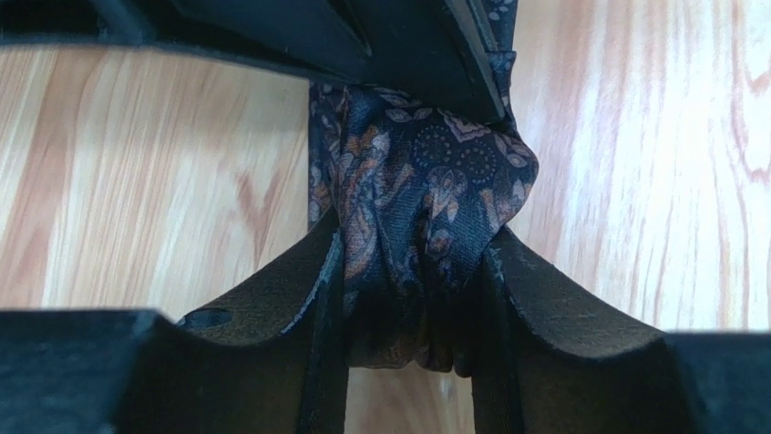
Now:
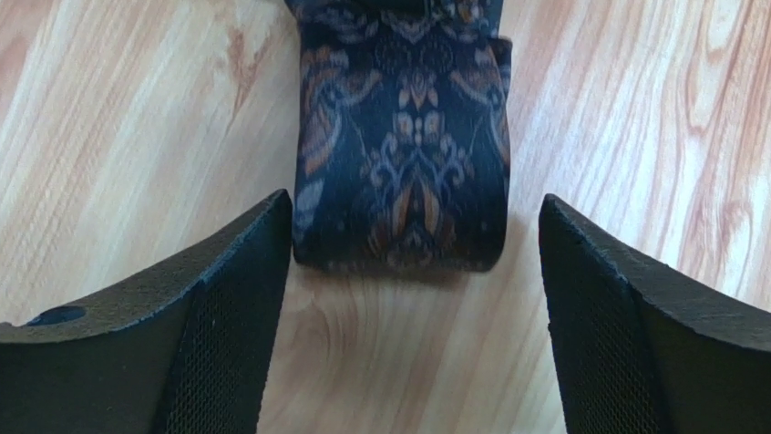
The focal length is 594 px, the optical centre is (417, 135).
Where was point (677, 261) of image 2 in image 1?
[768, 329]
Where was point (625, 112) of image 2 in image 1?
[670, 172]
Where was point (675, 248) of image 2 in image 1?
[764, 315]
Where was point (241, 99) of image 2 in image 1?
[259, 248]
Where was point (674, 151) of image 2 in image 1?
[737, 204]
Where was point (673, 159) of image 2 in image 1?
[737, 213]
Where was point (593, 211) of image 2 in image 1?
[658, 292]
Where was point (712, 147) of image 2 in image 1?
out of view
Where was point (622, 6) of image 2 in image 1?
[641, 54]
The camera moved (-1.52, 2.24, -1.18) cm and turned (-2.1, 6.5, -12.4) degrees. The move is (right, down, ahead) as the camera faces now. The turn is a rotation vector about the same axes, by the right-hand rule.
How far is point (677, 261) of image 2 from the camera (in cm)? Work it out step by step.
Same point in image 1: (768, 329)
Lens distortion: small
Corrected for the turn = (768, 329) rotated by (2.1, -6.5, 12.4) degrees = (636, 355)
Parallax in y = 355 - 261 = 94 px
Pixels from centre = 355 - 135 = 220 px
Depth = (focal length · move down - pixels from centre · move ahead) / parallax = (594 · 2.24 - 220 · (-1.18)) / 94 = (1330.56 - (-259.6)) / 94 = 1590.16 / 94 = 16.9 cm
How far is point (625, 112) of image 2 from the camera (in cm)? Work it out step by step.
Same point in image 1: (670, 172)
Lens distortion: small
Corrected for the turn = (670, 172) rotated by (2.1, -6.5, 12.4) degrees = (583, 193)
Parallax in y = 193 - 112 = 81 px
Pixels from centre = 193 - 135 = 58 px
Depth = (focal length · move down - pixels from centre · move ahead) / parallax = (594 · 2.24 - 58 · (-1.18)) / 81 = (1330.56 - (-68.44)) / 81 = 1399 / 81 = 17.3 cm
